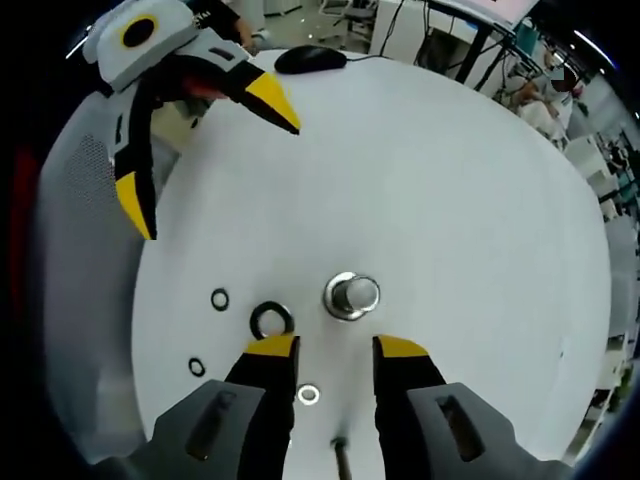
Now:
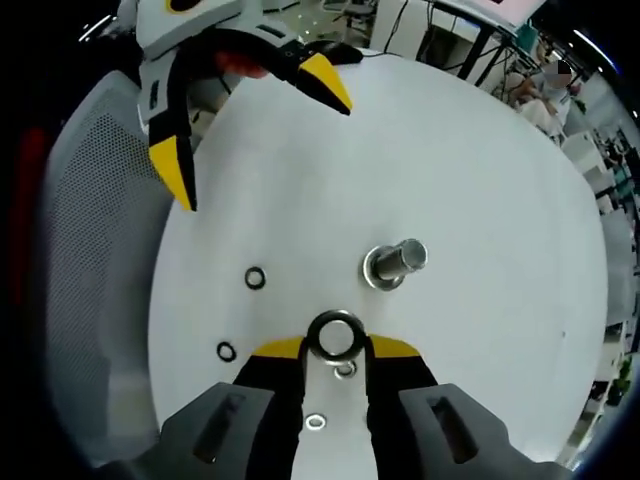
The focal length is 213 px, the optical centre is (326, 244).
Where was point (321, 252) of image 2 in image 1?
[283, 277]
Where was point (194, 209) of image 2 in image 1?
[154, 238]
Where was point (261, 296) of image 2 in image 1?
[226, 316]
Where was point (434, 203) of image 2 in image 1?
[413, 221]
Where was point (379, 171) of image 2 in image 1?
[351, 187]
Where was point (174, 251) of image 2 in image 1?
[152, 269]
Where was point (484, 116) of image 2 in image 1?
[479, 120]
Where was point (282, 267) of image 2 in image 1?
[245, 291]
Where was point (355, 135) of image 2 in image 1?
[328, 148]
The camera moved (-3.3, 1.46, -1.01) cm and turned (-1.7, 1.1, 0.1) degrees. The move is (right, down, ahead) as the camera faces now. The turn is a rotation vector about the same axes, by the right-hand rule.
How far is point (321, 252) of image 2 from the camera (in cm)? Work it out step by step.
Same point in image 1: (283, 277)
Lens distortion: small
Without the rotation = (283, 277) rotated by (1.7, -1.1, -0.1) degrees = (279, 271)
Disparity in x = 279 - 321 = -42 px
Pixels from centre = 279 - 326 = -47 px
Depth = (focal length · move right - pixels from centre · move ahead) / disparity = (213 · (-3.3) - (-47) · (-1.01)) / (-42) = (-702.9 - 47.47) / (-42) = -750.37 / (-42) = 17.9 cm
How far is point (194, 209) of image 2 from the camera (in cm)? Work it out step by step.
Same point in image 1: (154, 238)
Lens distortion: too large to triangulate
Depth by eye ≈ 11.2 cm
